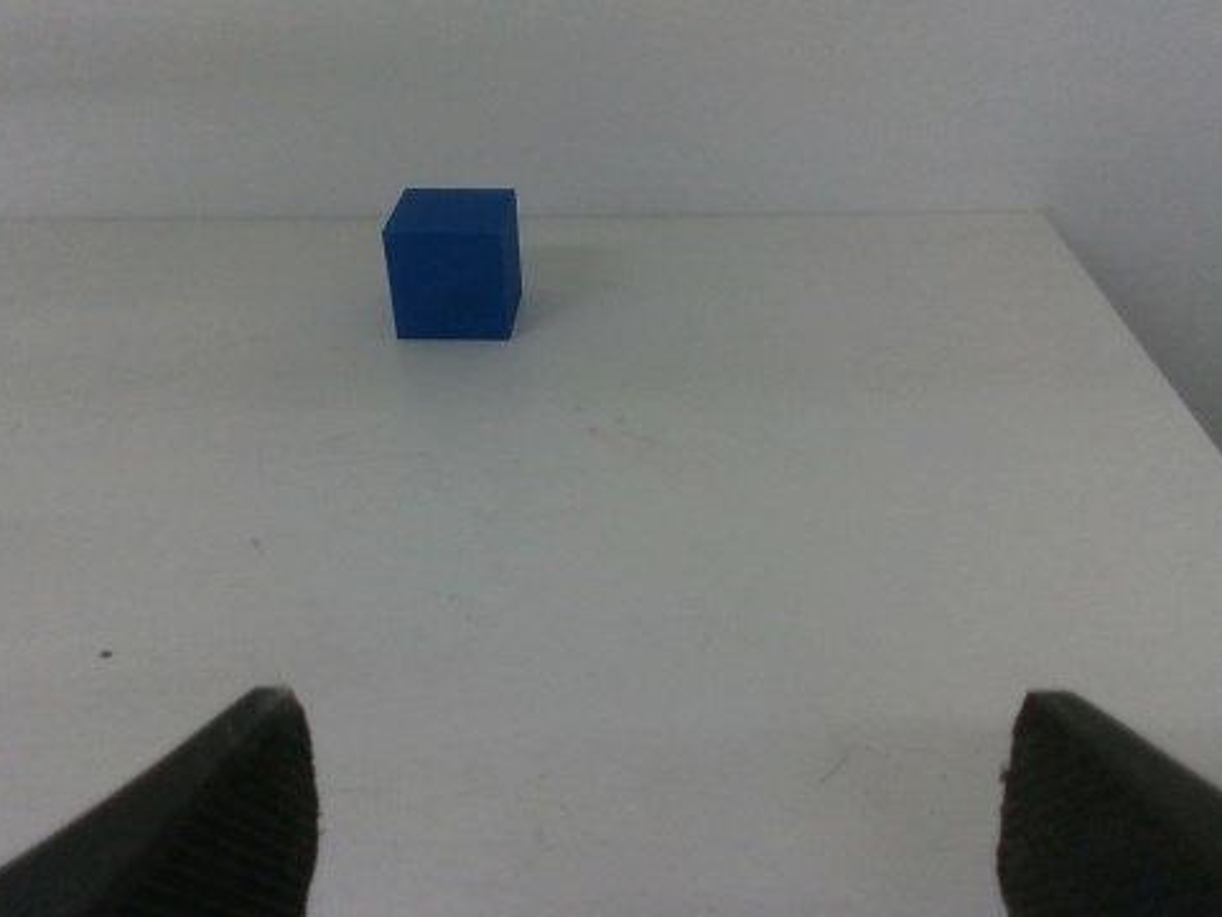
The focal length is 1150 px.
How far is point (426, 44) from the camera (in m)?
0.60
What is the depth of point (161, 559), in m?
0.39
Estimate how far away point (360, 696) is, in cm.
33.7
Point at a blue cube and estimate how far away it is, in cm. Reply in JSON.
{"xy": [454, 263], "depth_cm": 49.8}
